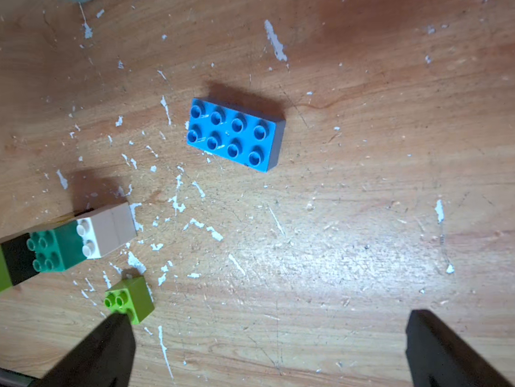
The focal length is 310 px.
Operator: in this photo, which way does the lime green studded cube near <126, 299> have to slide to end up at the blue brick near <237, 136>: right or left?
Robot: Right.
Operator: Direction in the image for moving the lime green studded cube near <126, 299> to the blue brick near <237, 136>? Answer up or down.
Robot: Up.
